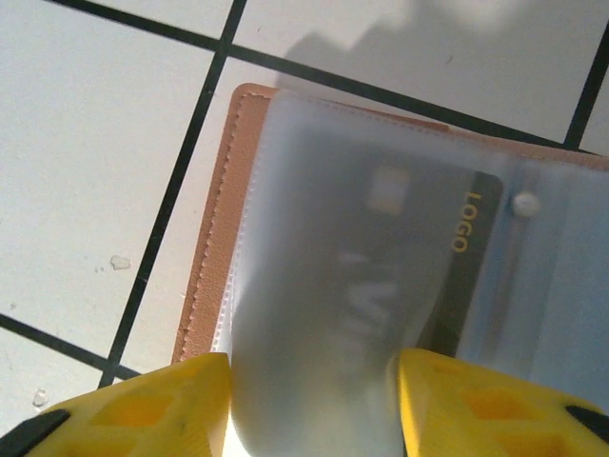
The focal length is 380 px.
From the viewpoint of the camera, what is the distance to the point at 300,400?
3.88 inches

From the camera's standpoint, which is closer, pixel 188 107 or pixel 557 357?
pixel 557 357

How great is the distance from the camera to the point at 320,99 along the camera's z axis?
10.5 cm

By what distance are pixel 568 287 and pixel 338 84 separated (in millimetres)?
79

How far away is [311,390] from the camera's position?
9.9 centimetres

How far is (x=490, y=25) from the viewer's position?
101 millimetres

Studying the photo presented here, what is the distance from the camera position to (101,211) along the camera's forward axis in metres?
0.112

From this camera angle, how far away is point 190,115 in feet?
0.361

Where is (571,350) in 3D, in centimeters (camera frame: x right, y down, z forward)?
(6.4, 2.9, 9.0)

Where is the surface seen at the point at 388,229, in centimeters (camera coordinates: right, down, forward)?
(2.2, -0.1, 9.6)

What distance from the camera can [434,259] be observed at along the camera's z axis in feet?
0.311

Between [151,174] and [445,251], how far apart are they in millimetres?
85

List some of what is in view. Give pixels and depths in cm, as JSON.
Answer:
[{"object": "dark card", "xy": [466, 248], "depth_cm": 9.3}]

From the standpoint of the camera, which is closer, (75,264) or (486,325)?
(486,325)

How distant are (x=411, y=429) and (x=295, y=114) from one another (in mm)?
83

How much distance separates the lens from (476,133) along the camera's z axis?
3.96 inches

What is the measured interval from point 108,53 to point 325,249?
89 millimetres
